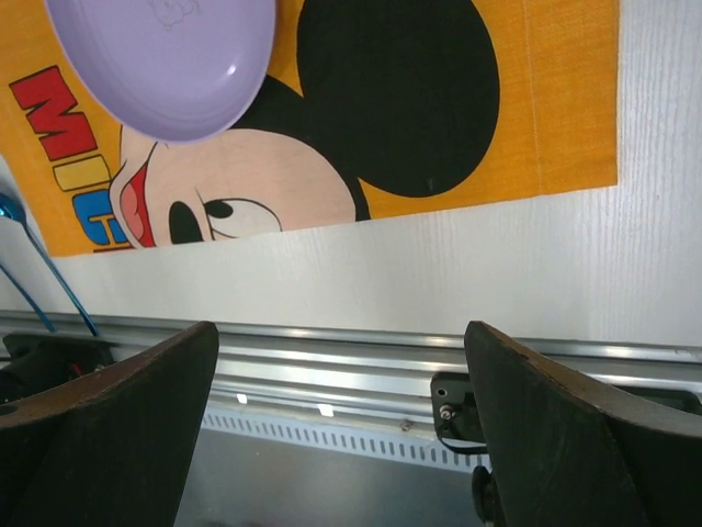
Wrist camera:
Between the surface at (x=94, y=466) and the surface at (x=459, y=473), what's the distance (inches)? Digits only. 17
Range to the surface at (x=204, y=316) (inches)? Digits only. 18
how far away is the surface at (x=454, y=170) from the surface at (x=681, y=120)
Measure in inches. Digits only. 5
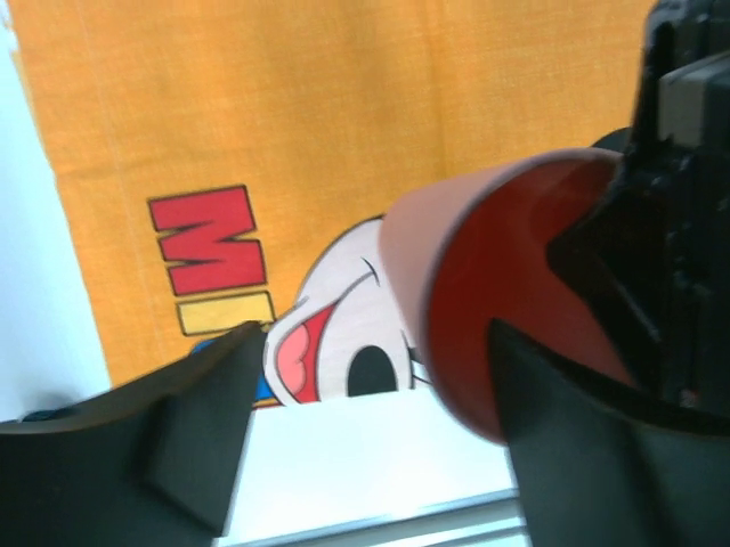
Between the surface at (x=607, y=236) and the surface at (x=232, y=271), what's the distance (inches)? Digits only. 11
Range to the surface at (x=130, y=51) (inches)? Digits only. 12
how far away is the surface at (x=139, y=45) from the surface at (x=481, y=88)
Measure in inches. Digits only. 9
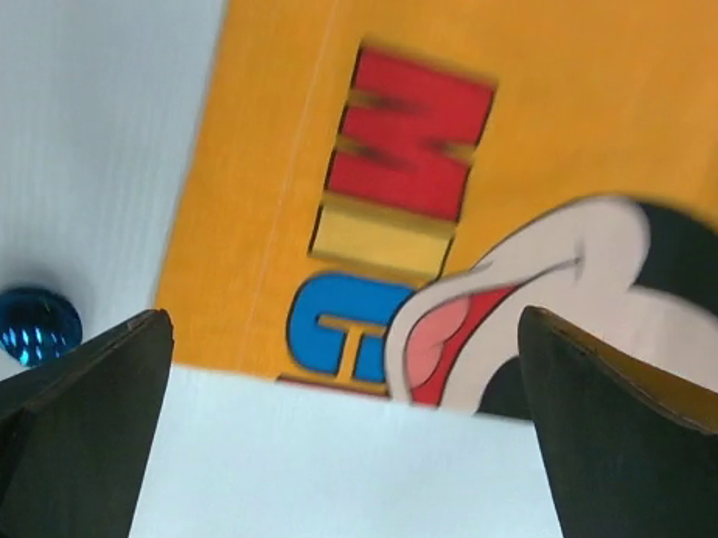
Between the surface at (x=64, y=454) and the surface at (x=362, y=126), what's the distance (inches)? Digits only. 9
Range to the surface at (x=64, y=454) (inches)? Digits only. 4
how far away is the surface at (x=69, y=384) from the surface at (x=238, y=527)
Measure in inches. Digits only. 11
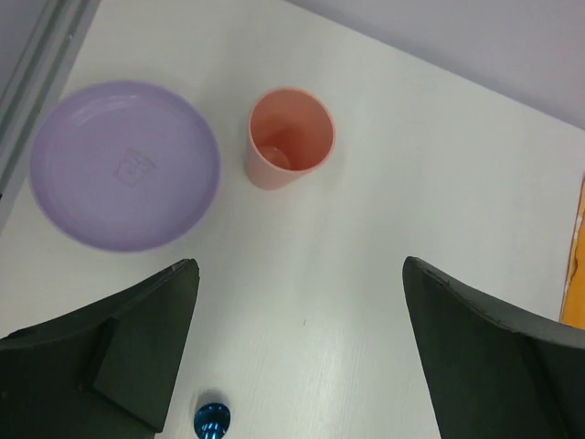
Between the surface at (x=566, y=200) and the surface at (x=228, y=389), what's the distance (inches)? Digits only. 24
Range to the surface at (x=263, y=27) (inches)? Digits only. 20
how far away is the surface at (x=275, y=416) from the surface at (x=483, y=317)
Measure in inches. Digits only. 16
